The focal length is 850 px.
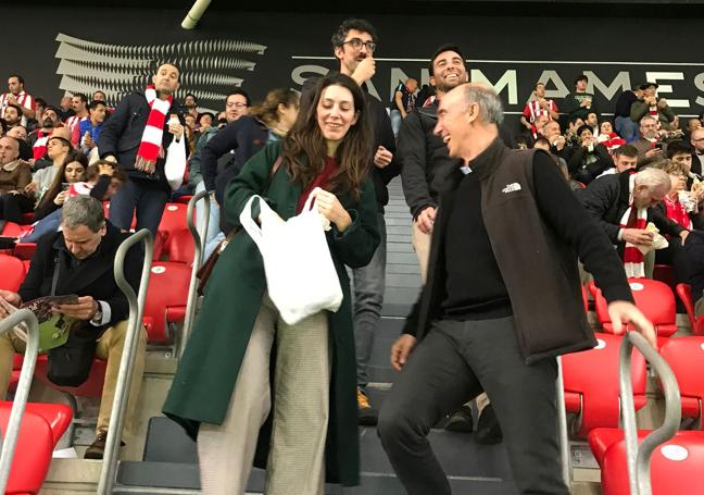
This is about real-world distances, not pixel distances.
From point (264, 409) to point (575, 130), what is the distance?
27.9 ft

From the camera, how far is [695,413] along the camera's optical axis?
3.19 metres

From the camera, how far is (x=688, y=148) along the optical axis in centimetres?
724

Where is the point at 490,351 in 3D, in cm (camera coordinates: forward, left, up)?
(216, -35, -27)

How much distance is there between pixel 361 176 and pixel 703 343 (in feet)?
5.46

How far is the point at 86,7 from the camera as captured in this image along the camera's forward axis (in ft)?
44.3

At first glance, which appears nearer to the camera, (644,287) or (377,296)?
(377,296)

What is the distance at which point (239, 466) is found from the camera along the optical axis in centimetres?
221

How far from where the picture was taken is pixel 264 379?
2.31 meters

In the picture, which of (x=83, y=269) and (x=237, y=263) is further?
(x=83, y=269)

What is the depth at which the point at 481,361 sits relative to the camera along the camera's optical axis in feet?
7.12

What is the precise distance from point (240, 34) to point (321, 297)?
468 inches

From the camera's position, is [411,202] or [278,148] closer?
[278,148]

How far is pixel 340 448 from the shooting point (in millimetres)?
2352

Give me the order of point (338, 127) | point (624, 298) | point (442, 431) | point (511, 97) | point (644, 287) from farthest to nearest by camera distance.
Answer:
1. point (511, 97)
2. point (644, 287)
3. point (442, 431)
4. point (338, 127)
5. point (624, 298)

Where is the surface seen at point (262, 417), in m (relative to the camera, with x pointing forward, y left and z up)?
(2.29, 0.24, -0.46)

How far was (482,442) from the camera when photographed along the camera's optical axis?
295cm

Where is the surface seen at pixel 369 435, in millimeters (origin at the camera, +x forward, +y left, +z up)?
(3033, -64, -674)

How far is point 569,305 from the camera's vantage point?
215cm

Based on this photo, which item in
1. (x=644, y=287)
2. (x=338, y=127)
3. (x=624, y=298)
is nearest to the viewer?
(x=624, y=298)

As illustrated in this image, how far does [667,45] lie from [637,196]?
9.30m

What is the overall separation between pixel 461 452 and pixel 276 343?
0.95m

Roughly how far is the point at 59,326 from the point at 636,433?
2.02 m
